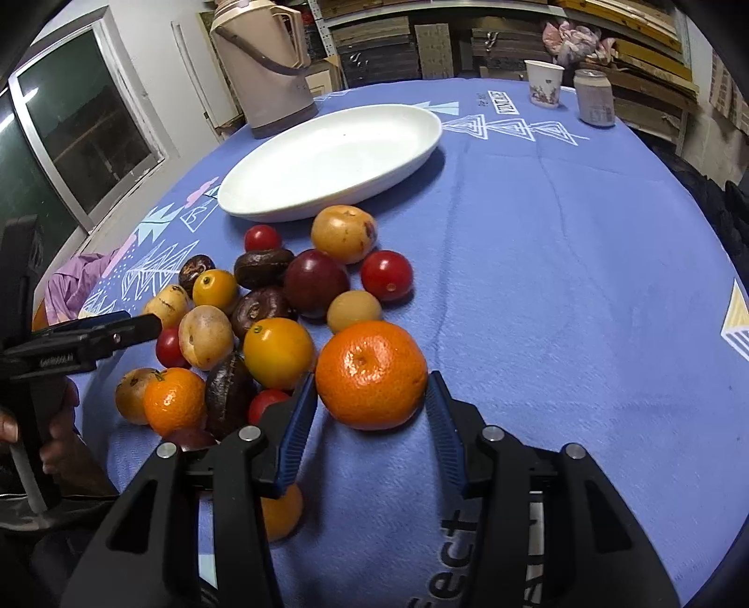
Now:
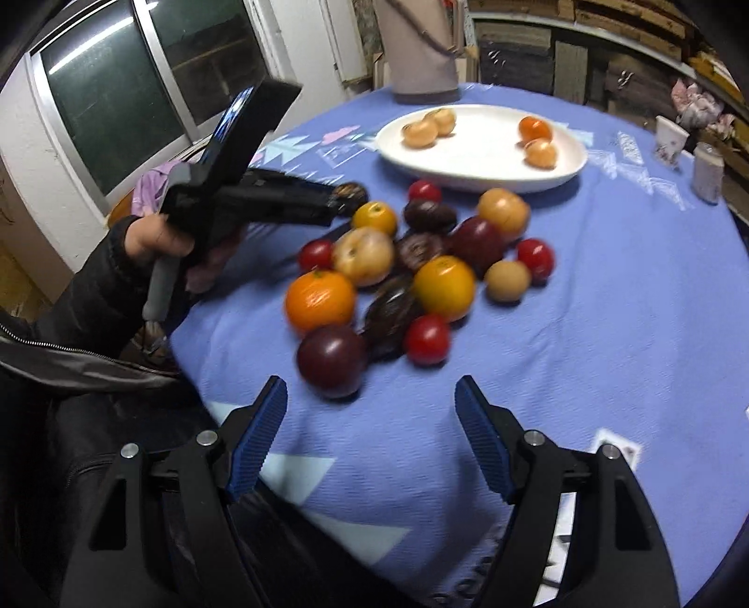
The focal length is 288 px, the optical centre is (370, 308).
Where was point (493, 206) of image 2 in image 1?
[324, 231]
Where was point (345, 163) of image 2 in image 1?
[202, 225]
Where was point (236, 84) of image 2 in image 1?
[118, 160]
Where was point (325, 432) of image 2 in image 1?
hidden
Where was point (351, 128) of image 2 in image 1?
[210, 182]
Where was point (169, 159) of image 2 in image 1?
[70, 257]
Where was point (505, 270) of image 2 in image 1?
[343, 304]
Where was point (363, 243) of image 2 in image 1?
[196, 327]
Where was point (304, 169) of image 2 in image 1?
[167, 244]
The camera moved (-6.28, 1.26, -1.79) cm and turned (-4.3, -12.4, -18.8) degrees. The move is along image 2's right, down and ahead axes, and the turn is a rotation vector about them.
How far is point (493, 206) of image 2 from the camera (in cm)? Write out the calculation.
In image 1: (324, 231)
Lens distortion: too large to triangulate
Estimated depth ≈ 19.1 cm
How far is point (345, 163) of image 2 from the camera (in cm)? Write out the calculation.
In image 1: (202, 225)
Lens distortion: too large to triangulate
Estimated depth ≈ 35.6 cm
